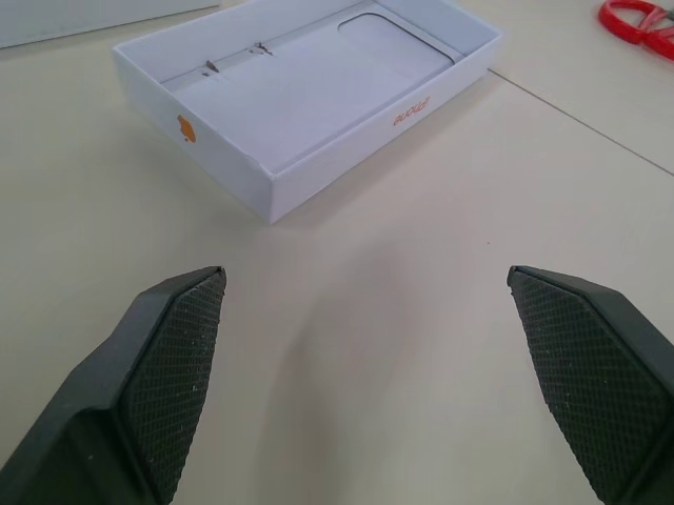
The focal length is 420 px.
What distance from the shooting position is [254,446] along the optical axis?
123 millimetres

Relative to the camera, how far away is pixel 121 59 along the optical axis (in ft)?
0.584

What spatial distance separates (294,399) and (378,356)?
34 mm

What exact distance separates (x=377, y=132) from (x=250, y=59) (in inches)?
4.09

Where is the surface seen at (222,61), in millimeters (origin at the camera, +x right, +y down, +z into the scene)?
(-64, -112, 241)

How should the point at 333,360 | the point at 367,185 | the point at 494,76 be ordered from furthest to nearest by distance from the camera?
1. the point at 494,76
2. the point at 367,185
3. the point at 333,360

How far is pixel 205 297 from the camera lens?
0.086 m

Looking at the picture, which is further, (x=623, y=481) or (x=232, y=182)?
(x=232, y=182)

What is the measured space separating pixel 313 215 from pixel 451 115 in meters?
0.120

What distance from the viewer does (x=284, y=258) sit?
0.168m

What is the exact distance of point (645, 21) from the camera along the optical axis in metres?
0.357

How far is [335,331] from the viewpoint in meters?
0.152

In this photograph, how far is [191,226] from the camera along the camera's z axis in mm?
170

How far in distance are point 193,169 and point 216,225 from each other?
3.5 centimetres

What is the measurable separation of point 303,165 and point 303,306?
0.054 metres

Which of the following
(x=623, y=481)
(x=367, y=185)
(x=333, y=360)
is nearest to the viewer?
(x=623, y=481)

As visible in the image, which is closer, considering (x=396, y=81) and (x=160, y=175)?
(x=160, y=175)

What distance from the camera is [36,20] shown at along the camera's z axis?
8.29 inches

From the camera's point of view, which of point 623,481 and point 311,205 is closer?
point 623,481

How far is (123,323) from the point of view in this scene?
0.220 feet

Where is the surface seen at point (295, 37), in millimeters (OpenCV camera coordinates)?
(-24, -141, 270)

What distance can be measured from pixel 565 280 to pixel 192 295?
73 mm

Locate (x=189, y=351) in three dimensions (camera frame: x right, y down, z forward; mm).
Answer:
(-27, 19, 77)
